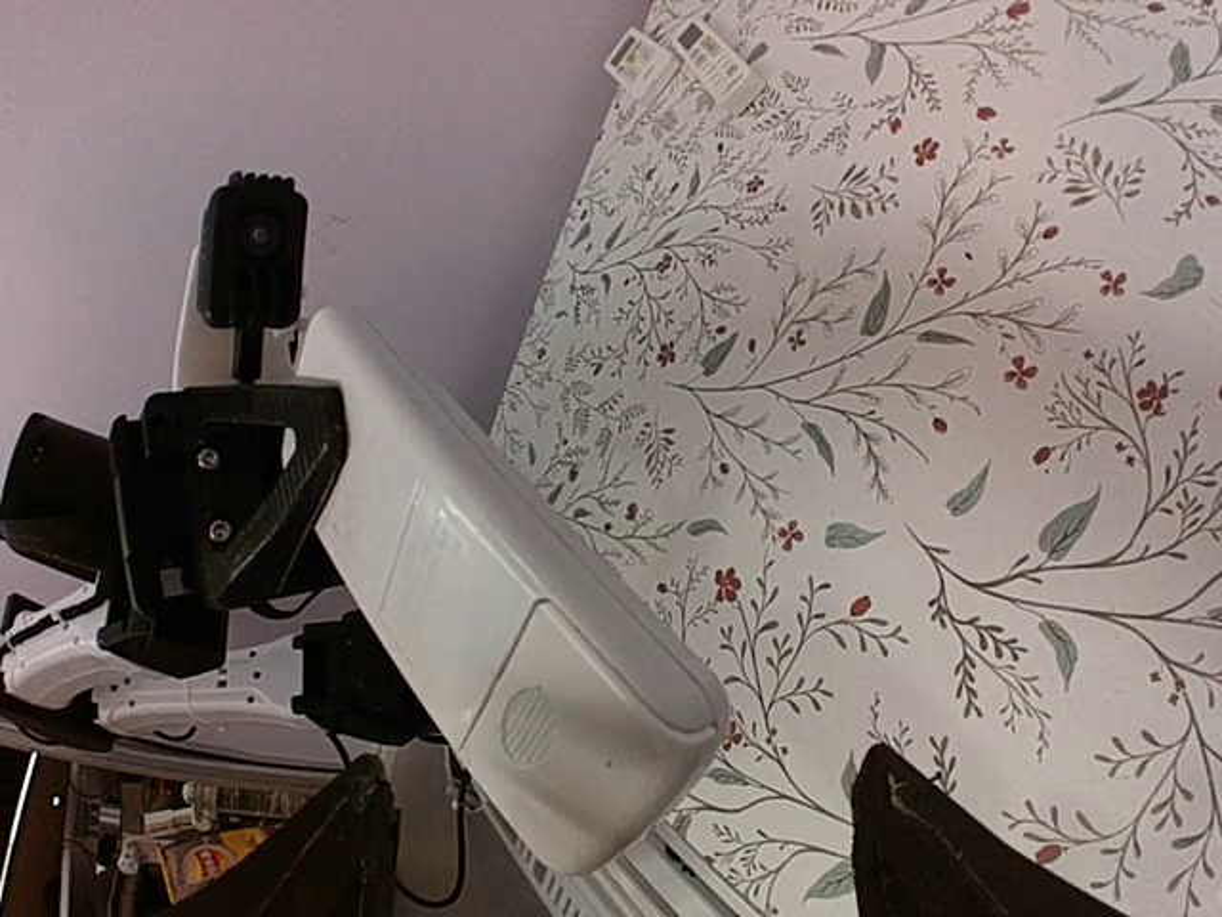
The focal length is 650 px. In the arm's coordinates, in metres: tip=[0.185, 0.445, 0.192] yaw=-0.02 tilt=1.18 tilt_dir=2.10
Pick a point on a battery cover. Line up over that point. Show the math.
Battery cover: pixel (554, 717)
Where the gripper would land: (623, 789)
Offset right in the image ≈ -0.005 m
Offset up in the image ≈ 0.012 m
Image right, in the arm's axes = (cos(yaw), sin(yaw)) = (cos(-0.02), sin(-0.02)) = (1.000, -0.020)
Image up, in the arm's axes = (-sin(yaw), cos(yaw)) = (0.020, 1.000)
Move = offset right × image right + offset up × image up = -0.005 × (1.000, -0.020) + 0.012 × (0.020, 1.000) = (-0.005, 0.012) m
New position = tip + move = (0.185, 0.445) + (-0.005, 0.012) = (0.180, 0.457) m
Distance to move = √((-0.005)² + 0.012²) = 0.013 m
Lined up already (within 0.02 m)? 0.013 < 0.02, so yes
